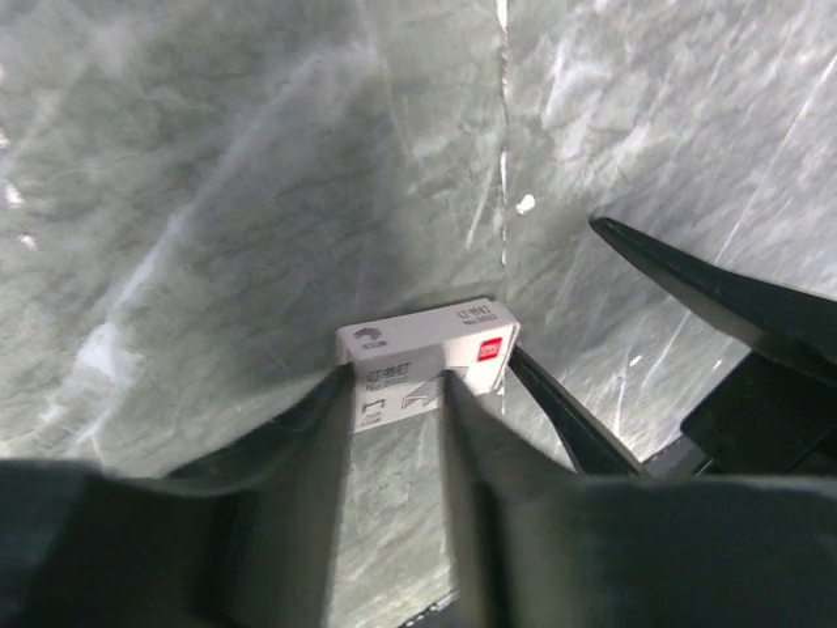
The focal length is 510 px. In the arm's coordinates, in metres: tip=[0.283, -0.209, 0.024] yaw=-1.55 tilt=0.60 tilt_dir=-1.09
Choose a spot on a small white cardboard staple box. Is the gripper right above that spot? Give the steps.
Small white cardboard staple box: pixel (399, 353)
Going straight down, the gripper lands at: (396, 378)
Error right in the picture ≈ 0.000 m
Error up in the picture ≈ 0.010 m
Picture right, in the arm's axes = (cos(yaw), sin(yaw)) = (cos(-1.55), sin(-1.55)) = (0.021, -1.000)
Picture up, in the arm's axes = (-sin(yaw), cos(yaw)) = (1.000, 0.021)
Move = error right × picture right + error up × picture up = 0.000 × (0.021, -1.000) + 0.010 × (1.000, 0.021) = (0.010, 0.000) m
Goal = tip + move = (0.283, -0.209) + (0.010, 0.000) = (0.293, -0.209) m
Length of the move = √(0.010² + 0.000²) = 0.010 m
Lined up (within 0.02 m)? 0.010 < 0.02, so yes
